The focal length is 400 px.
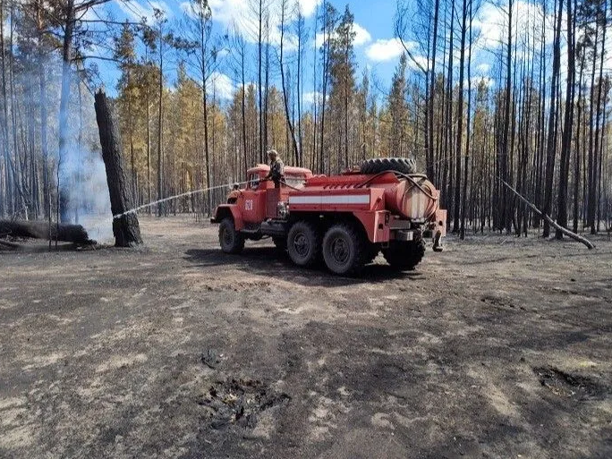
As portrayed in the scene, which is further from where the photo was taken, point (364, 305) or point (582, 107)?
point (582, 107)

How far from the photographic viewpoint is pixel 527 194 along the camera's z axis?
80.8ft

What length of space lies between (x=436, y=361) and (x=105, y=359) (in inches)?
119

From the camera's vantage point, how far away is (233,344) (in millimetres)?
4058

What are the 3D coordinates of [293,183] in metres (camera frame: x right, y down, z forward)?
(-0.29, -1.11, 9.79)

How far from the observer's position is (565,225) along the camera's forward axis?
635 inches

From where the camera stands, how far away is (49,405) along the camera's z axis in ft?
9.35

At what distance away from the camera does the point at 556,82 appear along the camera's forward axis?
1826cm

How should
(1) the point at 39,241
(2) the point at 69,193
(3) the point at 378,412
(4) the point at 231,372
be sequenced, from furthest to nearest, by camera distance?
1. (2) the point at 69,193
2. (1) the point at 39,241
3. (4) the point at 231,372
4. (3) the point at 378,412

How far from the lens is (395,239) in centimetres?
737

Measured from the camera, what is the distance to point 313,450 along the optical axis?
2.38 m

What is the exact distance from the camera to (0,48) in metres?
22.4

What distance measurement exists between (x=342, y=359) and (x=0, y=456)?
98.9 inches

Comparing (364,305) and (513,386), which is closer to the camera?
(513,386)

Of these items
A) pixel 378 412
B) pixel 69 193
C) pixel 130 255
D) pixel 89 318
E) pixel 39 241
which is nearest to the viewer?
pixel 378 412

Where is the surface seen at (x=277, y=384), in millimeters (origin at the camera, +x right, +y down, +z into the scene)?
(-226, 1239, 3229)

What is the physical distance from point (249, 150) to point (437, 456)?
3547cm

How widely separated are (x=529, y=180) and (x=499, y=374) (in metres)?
26.2

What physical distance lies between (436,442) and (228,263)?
23.1 ft

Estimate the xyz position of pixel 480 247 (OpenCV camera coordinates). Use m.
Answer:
(5.42, 0.55, 12.54)

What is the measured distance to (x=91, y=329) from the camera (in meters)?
4.48

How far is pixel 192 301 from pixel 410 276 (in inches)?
162
